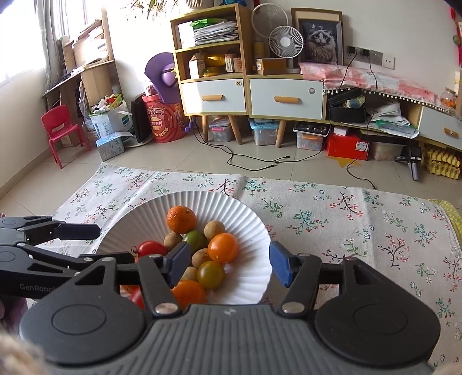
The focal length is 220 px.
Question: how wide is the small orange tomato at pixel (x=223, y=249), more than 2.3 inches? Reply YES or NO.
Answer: NO

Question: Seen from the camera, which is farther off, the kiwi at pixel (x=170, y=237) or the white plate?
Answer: the kiwi

